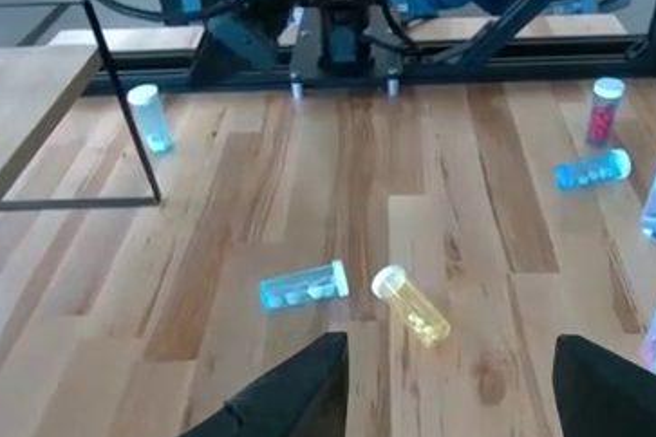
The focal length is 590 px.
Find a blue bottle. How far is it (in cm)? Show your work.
Location: (599, 168)
Endpoints: (557, 179), (629, 161)
Apparent span = √((629 - 557)² + (179 - 161)²) = 74 px
Real span ≈ 6.8 cm
Depth = focal length × real span / apparent span = 590 × 6.8 / 74 = 54.2 cm
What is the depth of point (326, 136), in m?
0.598
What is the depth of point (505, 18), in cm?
62.6
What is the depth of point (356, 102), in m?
0.645
